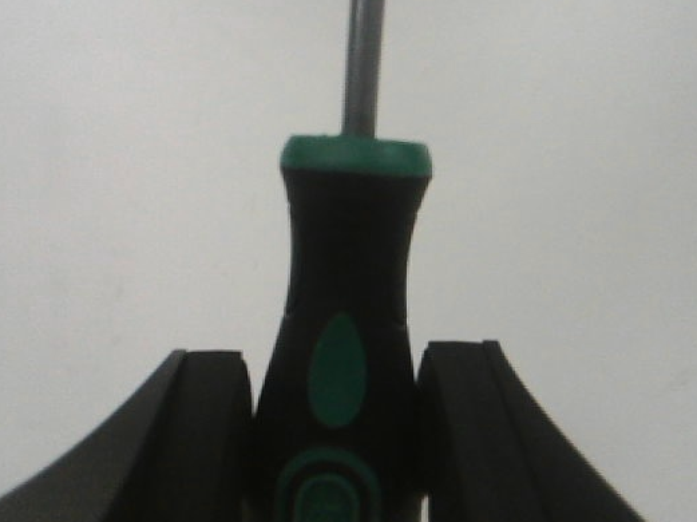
Find the distance between point (666, 173) and the camera. Reply in plain English. Answer: It's about 10.9 inches away.
how far is point (371, 475) from point (672, 209) in real life
Reply in plain English. Answer: ~8.9 inches
From the camera, how far is point (115, 16)? Reply in plain English. Answer: Approximately 10.0 inches.
Depth estimate for point (586, 20), please. Reply in plain English. Answer: 10.8 inches from the camera.
depth from camera for point (672, 209)
Reply in plain English. Answer: Around 10.9 inches.
i need the depth for point (371, 475)
Reply in plain English. Answer: Maybe 3.9 inches.
Which is the more faraway one, point (226, 509) or point (562, 320)? Reply in plain English. Answer: Point (562, 320) is the farther one.
